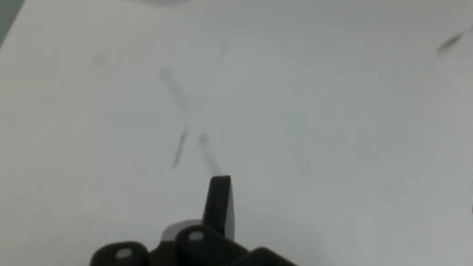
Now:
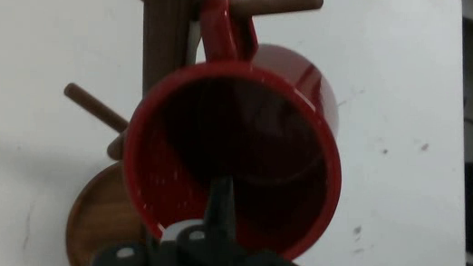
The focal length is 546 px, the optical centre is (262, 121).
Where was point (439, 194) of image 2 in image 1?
out of view
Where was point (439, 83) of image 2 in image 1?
out of view
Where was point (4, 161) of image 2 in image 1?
out of view
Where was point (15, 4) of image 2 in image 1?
out of view
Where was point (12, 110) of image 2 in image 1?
out of view
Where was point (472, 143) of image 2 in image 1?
out of view
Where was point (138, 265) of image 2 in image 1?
on the gripper
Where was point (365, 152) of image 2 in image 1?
out of view
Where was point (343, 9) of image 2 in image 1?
out of view
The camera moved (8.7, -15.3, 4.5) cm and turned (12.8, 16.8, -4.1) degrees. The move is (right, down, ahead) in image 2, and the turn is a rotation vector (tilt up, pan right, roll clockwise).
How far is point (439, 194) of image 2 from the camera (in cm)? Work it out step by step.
Same point in image 1: out of view, so can't triangulate
Depth by eye ≈ 55.4 cm
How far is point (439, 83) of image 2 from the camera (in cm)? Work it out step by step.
Same point in image 1: out of view, so can't triangulate
Depth by eye ≈ 64.3 cm
